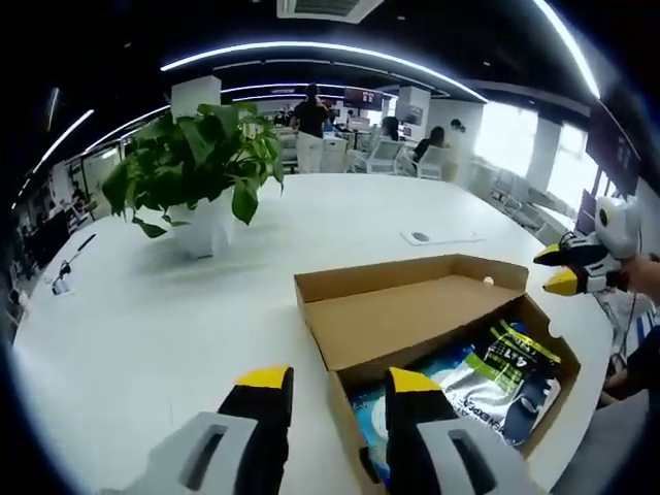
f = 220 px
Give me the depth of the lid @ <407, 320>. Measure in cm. 23.0 cm
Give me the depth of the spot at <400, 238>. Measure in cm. 48.4 cm
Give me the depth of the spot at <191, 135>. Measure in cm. 19.2 cm
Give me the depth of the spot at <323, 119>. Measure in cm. 212.8 cm
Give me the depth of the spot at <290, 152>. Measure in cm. 252.0 cm
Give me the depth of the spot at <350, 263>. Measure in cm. 39.5 cm
